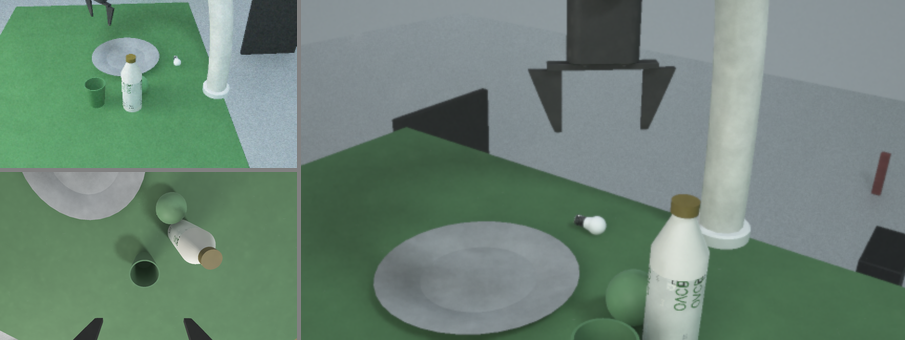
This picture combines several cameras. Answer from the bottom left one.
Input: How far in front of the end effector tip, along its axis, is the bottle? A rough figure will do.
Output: ~122 millimeters
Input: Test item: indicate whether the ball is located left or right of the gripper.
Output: right
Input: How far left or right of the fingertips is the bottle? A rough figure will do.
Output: 79 millimeters right
